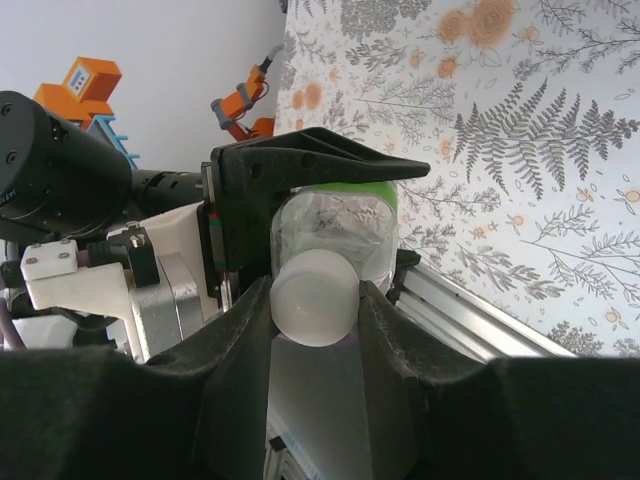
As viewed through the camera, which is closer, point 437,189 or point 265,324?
point 265,324

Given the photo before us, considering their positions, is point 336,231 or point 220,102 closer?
point 336,231

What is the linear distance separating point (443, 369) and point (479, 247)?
1.178 ft

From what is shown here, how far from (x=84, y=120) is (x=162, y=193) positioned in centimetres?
45.4

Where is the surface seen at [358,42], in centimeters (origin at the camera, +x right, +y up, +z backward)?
(4.7, 25.2, -50.3)

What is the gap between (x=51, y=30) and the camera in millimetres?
510

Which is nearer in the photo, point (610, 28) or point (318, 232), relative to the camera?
point (318, 232)

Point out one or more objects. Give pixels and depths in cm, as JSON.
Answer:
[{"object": "cap", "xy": [313, 296], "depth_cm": 13.6}]

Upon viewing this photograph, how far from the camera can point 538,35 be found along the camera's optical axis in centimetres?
33.2

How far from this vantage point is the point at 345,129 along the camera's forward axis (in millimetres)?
542

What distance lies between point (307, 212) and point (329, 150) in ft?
0.220

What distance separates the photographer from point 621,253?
0.992ft

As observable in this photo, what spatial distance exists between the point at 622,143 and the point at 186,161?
0.612 m

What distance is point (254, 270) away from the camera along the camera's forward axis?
20.6 centimetres

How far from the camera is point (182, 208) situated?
0.180m

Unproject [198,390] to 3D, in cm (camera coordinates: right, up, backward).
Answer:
(-1.7, -2.1, -5.5)

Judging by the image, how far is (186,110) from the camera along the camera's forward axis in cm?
65.4

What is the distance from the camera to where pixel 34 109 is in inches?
6.84
